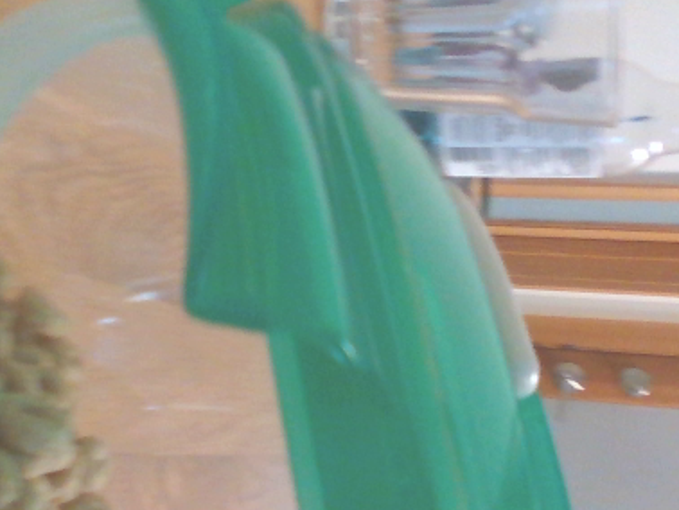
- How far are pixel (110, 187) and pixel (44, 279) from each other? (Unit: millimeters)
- 46 millimeters
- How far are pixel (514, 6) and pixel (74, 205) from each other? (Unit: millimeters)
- 275 millimeters
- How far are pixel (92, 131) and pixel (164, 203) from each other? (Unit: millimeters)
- 53 millimeters
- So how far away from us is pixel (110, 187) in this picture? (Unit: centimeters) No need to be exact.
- 34 centimeters
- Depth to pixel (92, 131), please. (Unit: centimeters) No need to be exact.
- 33 centimeters
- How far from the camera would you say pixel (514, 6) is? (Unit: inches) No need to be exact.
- 21 inches
